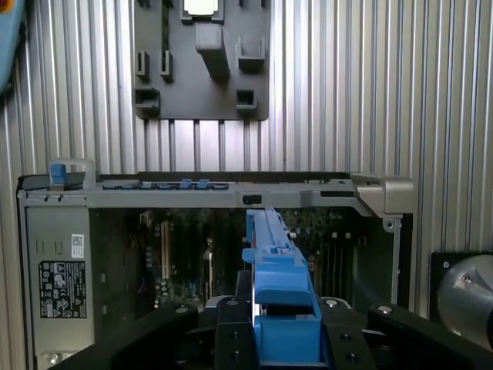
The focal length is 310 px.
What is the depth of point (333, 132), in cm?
48.0
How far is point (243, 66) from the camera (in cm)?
45.4
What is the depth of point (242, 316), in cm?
10.3
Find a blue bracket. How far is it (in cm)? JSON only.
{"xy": [290, 339], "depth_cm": 9.8}
